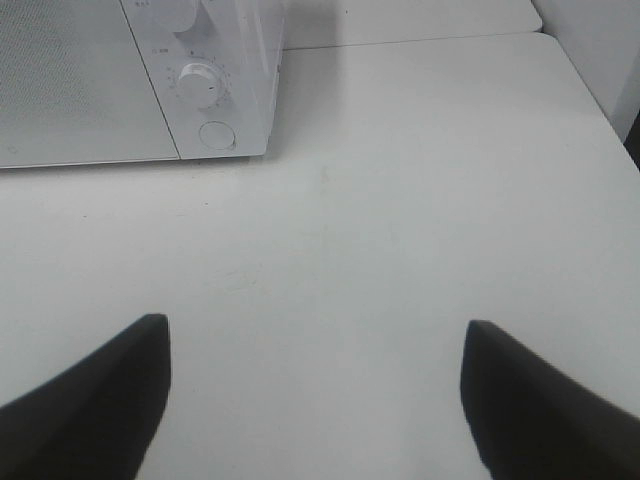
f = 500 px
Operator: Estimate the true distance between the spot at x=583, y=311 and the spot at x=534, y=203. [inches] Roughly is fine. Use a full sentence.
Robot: The direct distance between the spot at x=583, y=311 and the spot at x=534, y=203 works out to 5 inches.
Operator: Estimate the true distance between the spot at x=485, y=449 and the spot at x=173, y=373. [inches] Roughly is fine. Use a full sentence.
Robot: The direct distance between the spot at x=485, y=449 and the spot at x=173, y=373 works out to 12 inches.
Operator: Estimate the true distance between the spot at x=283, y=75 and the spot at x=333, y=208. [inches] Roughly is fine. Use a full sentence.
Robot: The direct distance between the spot at x=283, y=75 and the spot at x=333, y=208 works out to 10 inches.
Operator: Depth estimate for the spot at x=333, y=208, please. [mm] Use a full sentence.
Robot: The z-distance from the camera to the spot at x=333, y=208 is 478 millimeters.
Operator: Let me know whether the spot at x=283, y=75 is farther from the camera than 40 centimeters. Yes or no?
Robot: yes
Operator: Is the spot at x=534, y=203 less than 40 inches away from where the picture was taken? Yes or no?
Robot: yes
